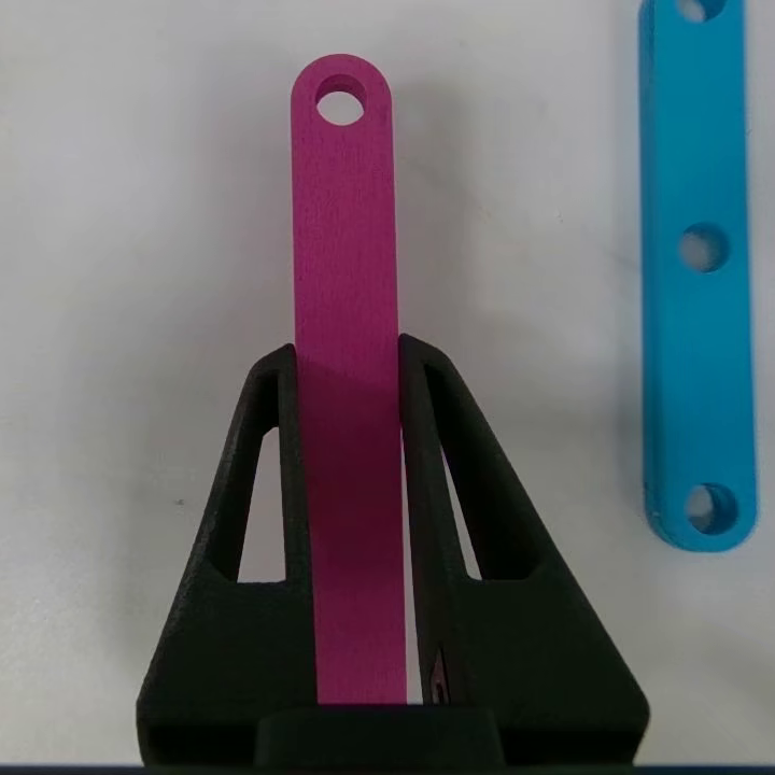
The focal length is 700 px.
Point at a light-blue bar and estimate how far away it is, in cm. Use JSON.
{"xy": [696, 279], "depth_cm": 13.7}
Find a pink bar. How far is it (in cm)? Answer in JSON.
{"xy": [347, 214], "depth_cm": 12.3}
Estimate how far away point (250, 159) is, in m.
0.149
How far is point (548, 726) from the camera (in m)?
0.068
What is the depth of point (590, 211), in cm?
14.6
